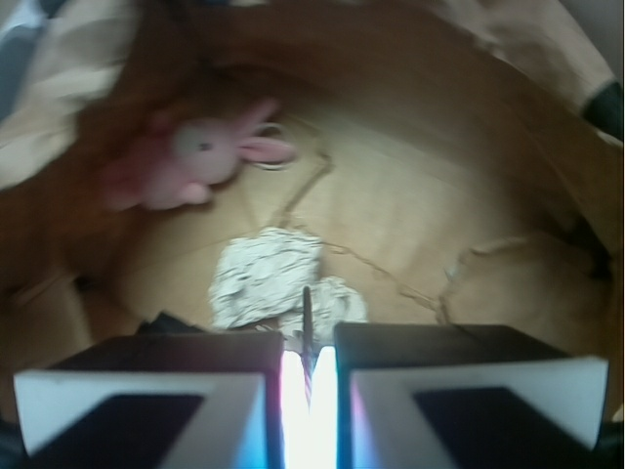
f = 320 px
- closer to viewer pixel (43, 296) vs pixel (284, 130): Pixel (43, 296)
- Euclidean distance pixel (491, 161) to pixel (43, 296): 22.6 cm
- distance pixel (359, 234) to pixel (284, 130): 7.5 cm
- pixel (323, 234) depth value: 18.9 cm
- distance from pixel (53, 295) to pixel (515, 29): 19.8 cm
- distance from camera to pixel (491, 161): 17.2 cm
